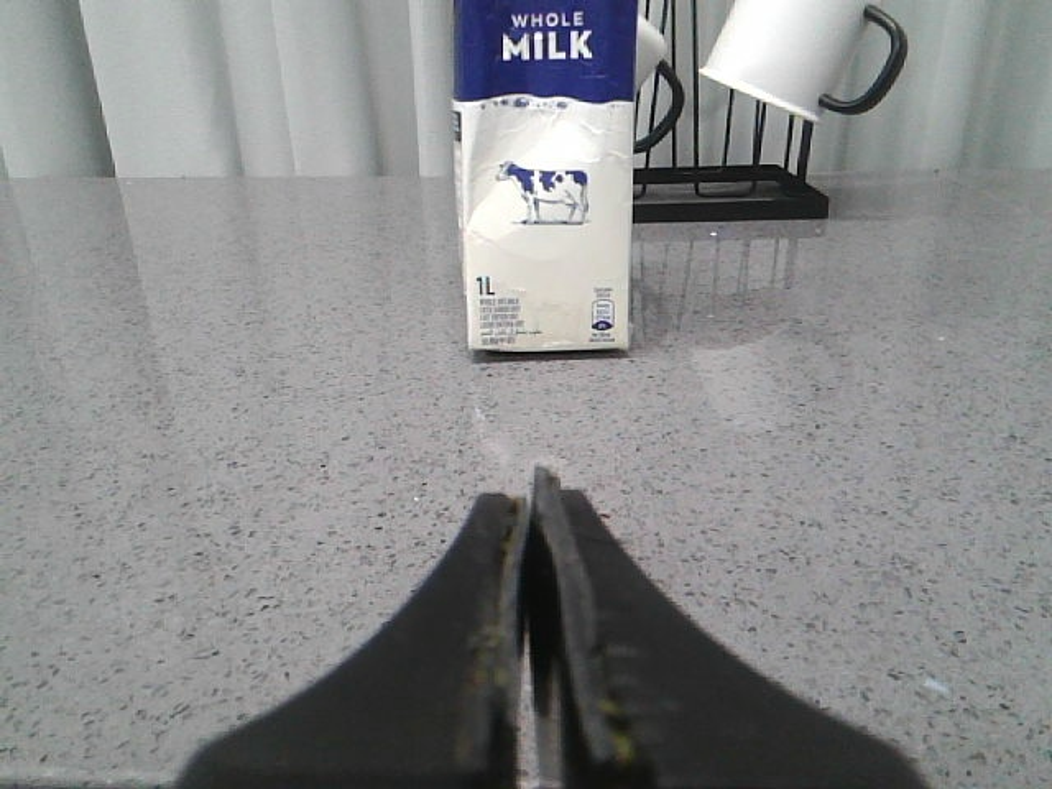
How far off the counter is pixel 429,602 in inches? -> 3.8 inches
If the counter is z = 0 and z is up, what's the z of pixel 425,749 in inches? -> 4.1 inches
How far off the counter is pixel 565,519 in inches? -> 3.6 inches
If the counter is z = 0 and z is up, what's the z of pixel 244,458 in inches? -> 0.0 inches
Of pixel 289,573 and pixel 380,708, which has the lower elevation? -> pixel 289,573
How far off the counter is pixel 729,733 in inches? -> 4.1 inches
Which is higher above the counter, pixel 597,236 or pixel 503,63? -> pixel 503,63
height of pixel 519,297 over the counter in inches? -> 1.3 inches
